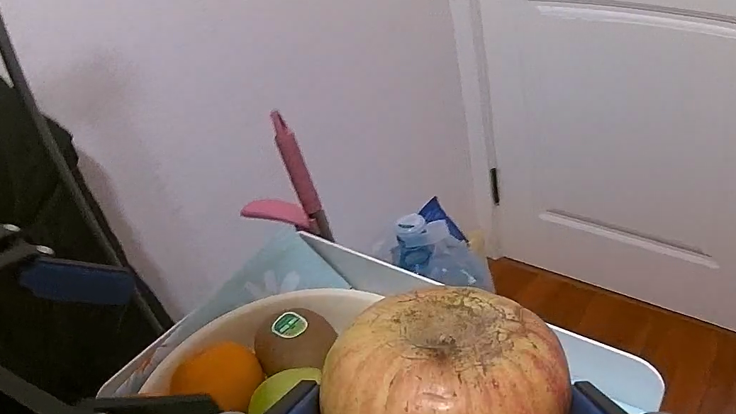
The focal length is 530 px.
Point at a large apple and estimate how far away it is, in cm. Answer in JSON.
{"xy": [443, 389], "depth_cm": 11.2}
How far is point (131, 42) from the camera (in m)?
0.613
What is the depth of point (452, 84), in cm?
126.0
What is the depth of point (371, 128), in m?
1.085
